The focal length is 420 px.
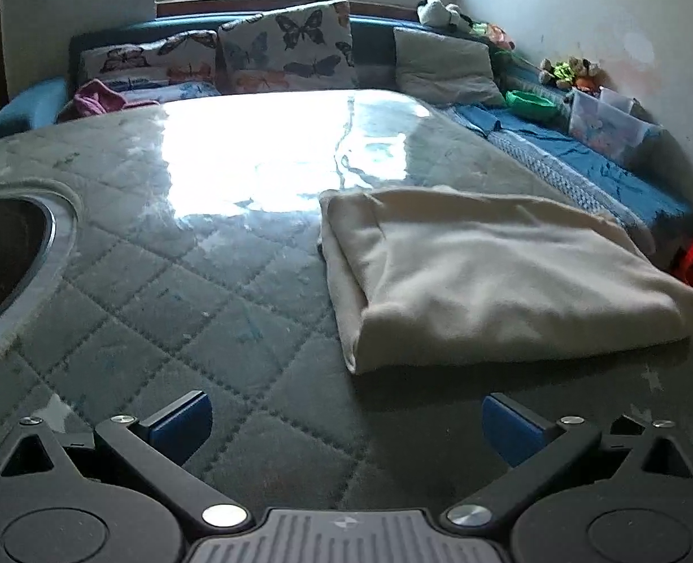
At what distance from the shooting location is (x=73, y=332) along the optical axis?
0.198 meters

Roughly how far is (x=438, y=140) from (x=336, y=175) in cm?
18.2

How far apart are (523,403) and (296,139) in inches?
14.04

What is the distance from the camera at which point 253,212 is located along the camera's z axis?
0.304 metres

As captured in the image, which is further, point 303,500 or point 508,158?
point 508,158

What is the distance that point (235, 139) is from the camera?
0.425 meters

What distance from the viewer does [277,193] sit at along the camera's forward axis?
332 millimetres

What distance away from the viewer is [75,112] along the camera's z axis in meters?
1.174

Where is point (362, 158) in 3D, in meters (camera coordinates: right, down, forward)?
(0.016, -0.123, 0.409)

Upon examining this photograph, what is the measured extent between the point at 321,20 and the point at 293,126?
1544 millimetres

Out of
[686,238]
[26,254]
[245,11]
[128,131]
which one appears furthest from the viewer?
[245,11]

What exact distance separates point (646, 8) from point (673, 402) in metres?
2.198

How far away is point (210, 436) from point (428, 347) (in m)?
0.105

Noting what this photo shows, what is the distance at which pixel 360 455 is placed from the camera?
0.163 metres

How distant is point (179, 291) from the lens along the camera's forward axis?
0.755 ft

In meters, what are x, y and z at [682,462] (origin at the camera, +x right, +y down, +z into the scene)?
(0.073, 0.039, 0.063)

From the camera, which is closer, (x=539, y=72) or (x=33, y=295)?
(x=33, y=295)

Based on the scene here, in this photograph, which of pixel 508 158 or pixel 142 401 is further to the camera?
pixel 508 158

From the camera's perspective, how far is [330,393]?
0.613 feet

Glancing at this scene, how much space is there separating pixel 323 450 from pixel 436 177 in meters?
0.304

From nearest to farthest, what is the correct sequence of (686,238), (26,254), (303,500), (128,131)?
1. (303,500)
2. (26,254)
3. (128,131)
4. (686,238)

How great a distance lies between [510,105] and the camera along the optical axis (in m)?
1.873

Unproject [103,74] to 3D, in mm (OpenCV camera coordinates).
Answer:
(-996, -856, 1356)
